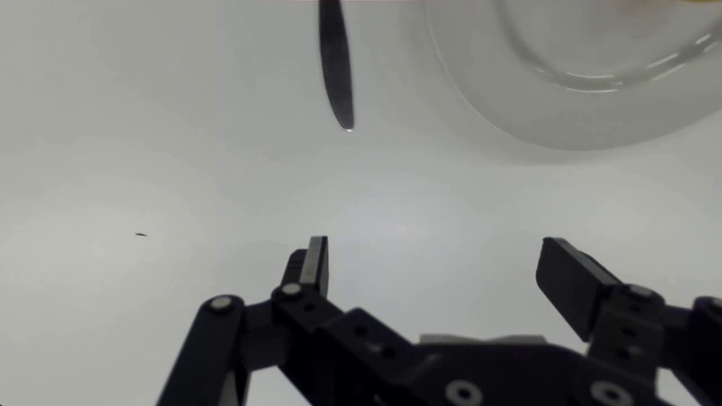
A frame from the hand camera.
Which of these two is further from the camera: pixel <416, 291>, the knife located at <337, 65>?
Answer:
pixel <416, 291>
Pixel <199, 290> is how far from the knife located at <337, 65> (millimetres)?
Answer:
232 millimetres
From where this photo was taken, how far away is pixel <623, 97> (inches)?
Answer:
9.9 inches
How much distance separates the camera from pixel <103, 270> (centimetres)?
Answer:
32.2 centimetres
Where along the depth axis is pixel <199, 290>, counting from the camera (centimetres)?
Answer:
34.4 centimetres
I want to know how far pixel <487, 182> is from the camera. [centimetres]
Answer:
29.7 centimetres
